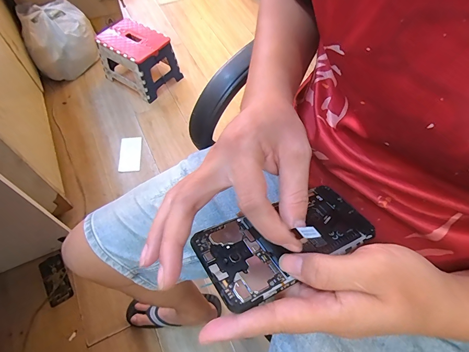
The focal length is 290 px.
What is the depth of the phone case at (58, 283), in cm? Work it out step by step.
Edge pixels: (48, 257), (62, 302)
True size ≈ 15.3 cm
Apparent size = sqrt((62 - 48)^2 + (302 - 257)^2) = 47 px
Depth = focal length * true size / apparent size = 290 * 15.3 / 47 = 94.4 cm
